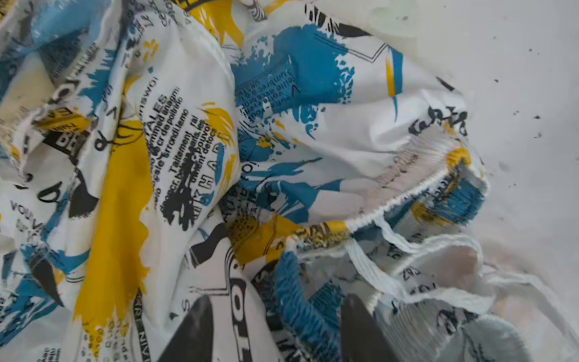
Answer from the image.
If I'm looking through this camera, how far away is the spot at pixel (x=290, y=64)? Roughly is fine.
22 centimeters
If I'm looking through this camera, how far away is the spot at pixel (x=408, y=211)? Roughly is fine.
21 centimeters
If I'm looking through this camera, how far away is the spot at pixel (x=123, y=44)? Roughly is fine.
17 centimeters
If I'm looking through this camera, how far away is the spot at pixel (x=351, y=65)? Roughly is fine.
20 centimeters
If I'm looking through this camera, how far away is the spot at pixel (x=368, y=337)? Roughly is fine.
8 centimeters
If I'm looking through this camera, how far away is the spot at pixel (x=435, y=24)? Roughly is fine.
22 centimeters
